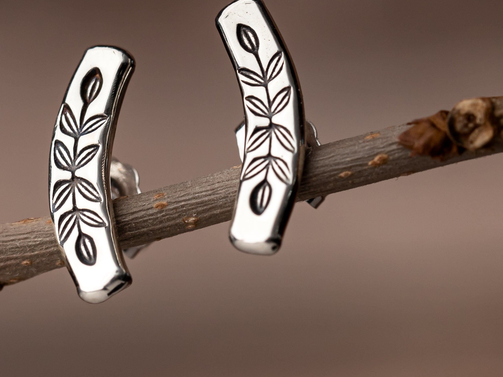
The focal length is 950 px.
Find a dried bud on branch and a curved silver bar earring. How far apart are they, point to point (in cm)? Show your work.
Dried bud on branch: pixel (472, 123), depth ≈ 6.7 cm
Curved silver bar earring: pixel (91, 173), depth ≈ 7.6 cm
Gap in the image plane ≈ 2.8 cm
Depth gap = 7.6 - 6.7 = 0.9 cm
Distance = sqrt(gap in the image plane^2 + depth gap^2) = sqrt(2.8^2 + 0.9^2) = 2.9 cm
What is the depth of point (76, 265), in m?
0.073
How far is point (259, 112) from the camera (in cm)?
7.2
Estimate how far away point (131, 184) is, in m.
0.087
